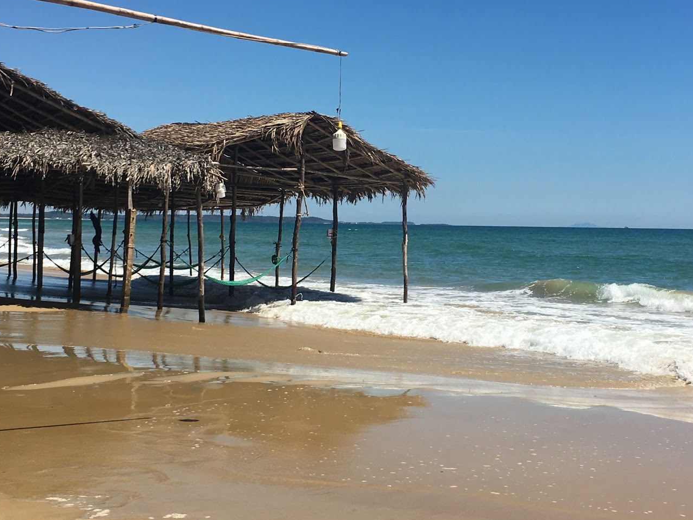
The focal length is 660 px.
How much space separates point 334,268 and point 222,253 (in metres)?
2.79

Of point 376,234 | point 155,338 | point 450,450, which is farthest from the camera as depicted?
point 376,234

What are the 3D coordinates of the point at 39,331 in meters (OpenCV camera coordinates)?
(-3.43, 0.79, 7.39)

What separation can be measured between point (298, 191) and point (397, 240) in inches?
1766

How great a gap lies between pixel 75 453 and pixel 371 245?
44808 mm

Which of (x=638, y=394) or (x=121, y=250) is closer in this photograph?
(x=638, y=394)

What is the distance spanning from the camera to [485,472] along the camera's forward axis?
3.50m

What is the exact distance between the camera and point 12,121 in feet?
36.9

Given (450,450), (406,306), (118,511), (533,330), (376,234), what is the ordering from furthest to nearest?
(376,234) > (406,306) > (533,330) > (450,450) > (118,511)

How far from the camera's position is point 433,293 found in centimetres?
1782

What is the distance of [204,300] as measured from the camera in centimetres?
1403

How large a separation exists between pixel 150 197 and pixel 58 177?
2676 mm

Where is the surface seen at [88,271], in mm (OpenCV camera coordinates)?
(-6584, 293, 16867)

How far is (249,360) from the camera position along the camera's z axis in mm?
6583

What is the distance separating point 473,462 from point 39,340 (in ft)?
16.3

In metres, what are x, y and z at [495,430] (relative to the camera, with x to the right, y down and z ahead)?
(0.97, 1.11, 4.31)

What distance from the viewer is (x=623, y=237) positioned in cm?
6578

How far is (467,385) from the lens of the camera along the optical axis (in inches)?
231

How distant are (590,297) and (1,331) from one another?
589 inches

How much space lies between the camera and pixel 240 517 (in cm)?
277

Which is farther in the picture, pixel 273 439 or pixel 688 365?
pixel 688 365

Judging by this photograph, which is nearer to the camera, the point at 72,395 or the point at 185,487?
the point at 185,487

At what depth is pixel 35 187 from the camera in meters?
13.0
